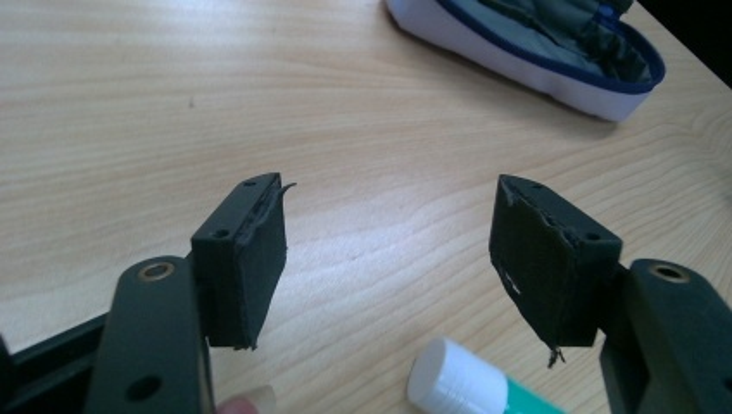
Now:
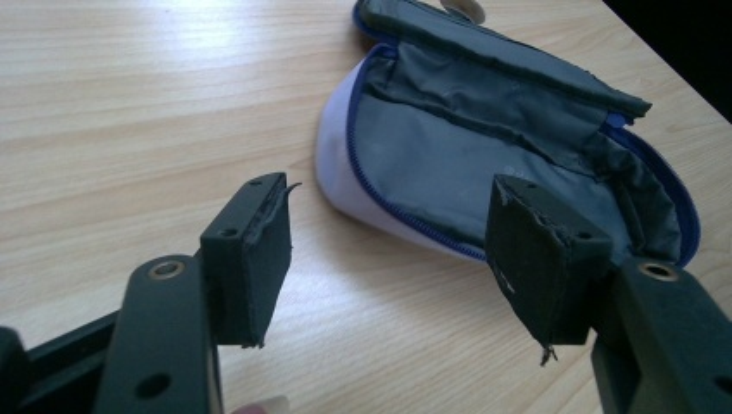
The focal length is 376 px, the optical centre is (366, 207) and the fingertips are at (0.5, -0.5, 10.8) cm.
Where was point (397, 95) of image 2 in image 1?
out of view
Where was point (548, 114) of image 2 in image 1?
[552, 3]
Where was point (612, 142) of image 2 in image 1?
[602, 28]
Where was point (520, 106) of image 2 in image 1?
out of view
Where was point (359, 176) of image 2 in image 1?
out of view
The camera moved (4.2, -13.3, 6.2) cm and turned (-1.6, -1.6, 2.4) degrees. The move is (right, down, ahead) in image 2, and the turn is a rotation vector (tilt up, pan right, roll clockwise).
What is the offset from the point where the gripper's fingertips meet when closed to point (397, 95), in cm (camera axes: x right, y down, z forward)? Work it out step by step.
Same point in image 1: out of view, so can't triangulate
Depth ≈ 24.3 cm
Right of the camera = (x − centre x) × depth ÷ focal length = (397 − 366) × 24.3 ÷ 376 = 2.0 cm
Down from the camera = (y − centre y) × depth ÷ focal length = (95 − 207) × 24.3 ÷ 376 = -7.2 cm
From the fingertips = (right, down, depth) − fingertips = (2.0, -7.2, 24.3) − (0.5, -0.5, 10.8) = (1.5, -6.7, 13.5) cm
Is that point where the fingertips would close? no
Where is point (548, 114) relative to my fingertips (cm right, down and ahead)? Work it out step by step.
Same point in image 1: (552, 3)
Lens distortion: small
Corrected for the turn = (552, 3) rotated by (1.6, 1.6, -2.4) degrees = (559, -22)
Disparity in y = -22 − 114 = -136 px
Pixels from centre = -22 − 207 = -229 px
Depth = (focal length × move down − pixels from centre × move ahead) ÷ disparity = (376 × (-13.3) − (-229) × 6.2) ÷ (-136) = (-5000.8 − (-1419.8)) ÷ (-136) = -3581 ÷ (-136) = 26.3 cm
Right of the camera = (x − centre x) × depth ÷ focal length = (548 − 366) × 26.3 ÷ 376 = 12.7 cm
Down from the camera = (y − centre y) × depth ÷ focal length = (114 − 207) × 26.3 ÷ 376 = -6.5 cm
From the fingertips = (right, down, depth) − fingertips = (12.7, -6.5, 26.3) − (0.5, -0.5, 10.8) = (12.2, -6.0, 15.5) cm
Is that point where the fingertips would close? no
